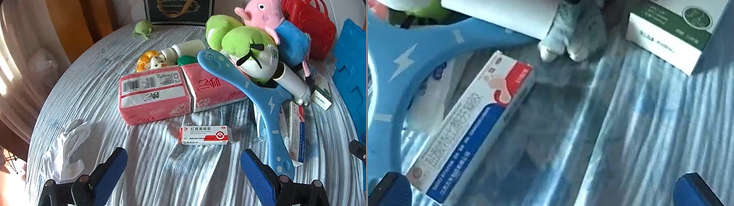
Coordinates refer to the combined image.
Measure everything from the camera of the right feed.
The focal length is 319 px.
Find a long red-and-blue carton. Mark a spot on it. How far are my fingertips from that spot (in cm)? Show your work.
Where the fingertips would meet: pixel (545, 170), depth ≈ 12.9 cm
Long red-and-blue carton: pixel (475, 127), depth ≈ 23.6 cm
Ahead = object depth − fingertip depth = 23.6 − 12.9 = 10.7 cm
Right of the fingertips ≈ -5.3 cm
Down from the fingertips ≈ -0.2 cm
Total distance = √(ahead² + right² + down²) = √(10.7² + (-5.3)² + (-0.2)²) = 11.9 cm
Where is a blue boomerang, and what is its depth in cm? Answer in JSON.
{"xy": [384, 76], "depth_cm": 25.1}
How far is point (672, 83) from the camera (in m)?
0.273
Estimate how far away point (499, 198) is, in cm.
22.5
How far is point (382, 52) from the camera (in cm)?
25.9
